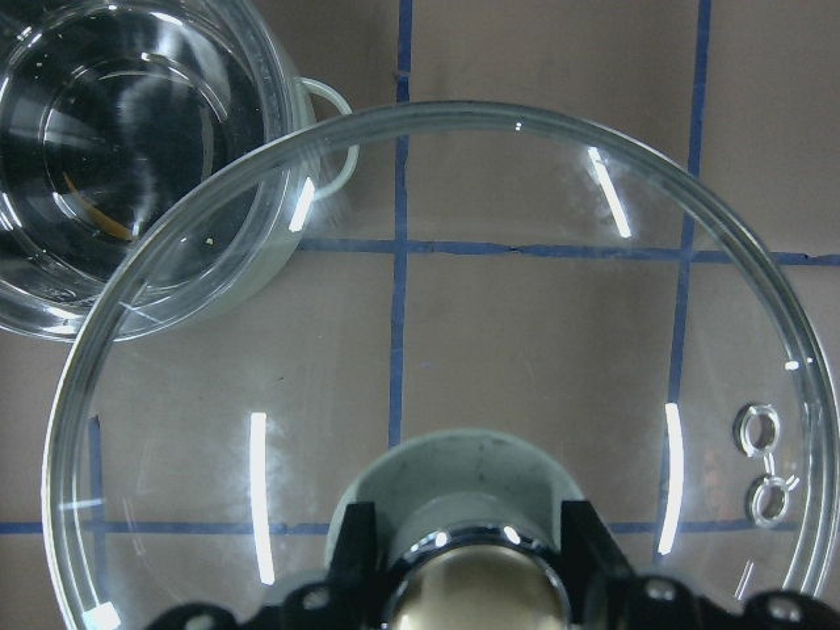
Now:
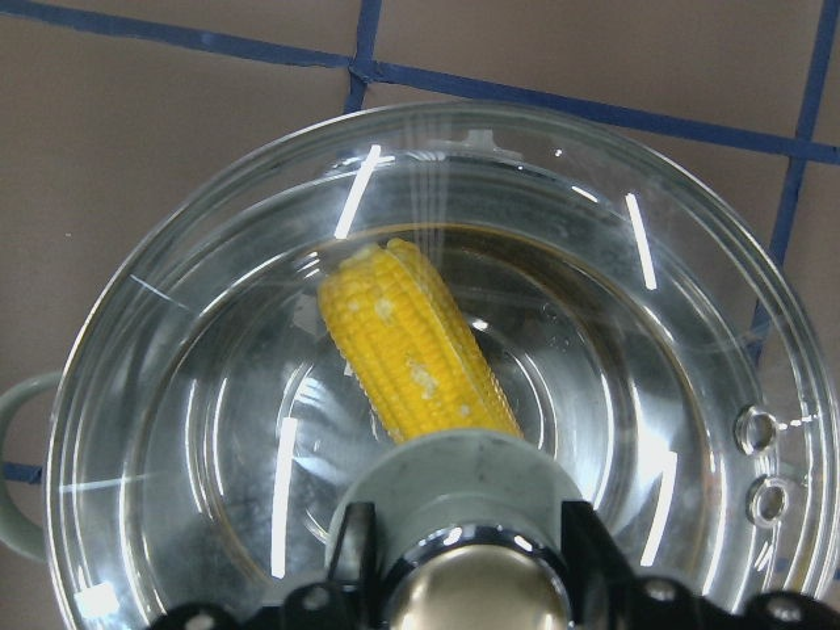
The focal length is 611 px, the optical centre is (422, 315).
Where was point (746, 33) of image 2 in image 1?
out of view
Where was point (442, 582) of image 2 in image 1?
moved
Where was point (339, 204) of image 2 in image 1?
out of view
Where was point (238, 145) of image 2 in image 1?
out of view
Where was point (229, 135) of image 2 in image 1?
out of view
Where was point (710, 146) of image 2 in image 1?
out of view
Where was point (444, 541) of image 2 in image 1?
moved
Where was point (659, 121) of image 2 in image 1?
out of view
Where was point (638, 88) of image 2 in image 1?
out of view
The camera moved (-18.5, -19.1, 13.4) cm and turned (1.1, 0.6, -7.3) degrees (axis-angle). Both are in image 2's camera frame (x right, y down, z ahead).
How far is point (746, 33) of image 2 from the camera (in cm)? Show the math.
In image 1: out of view, so can't triangulate
Depth ≈ 32.1 cm
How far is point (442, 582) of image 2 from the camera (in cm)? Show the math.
In image 1: it moved, so can't triangulate
Depth ≈ 12.7 cm
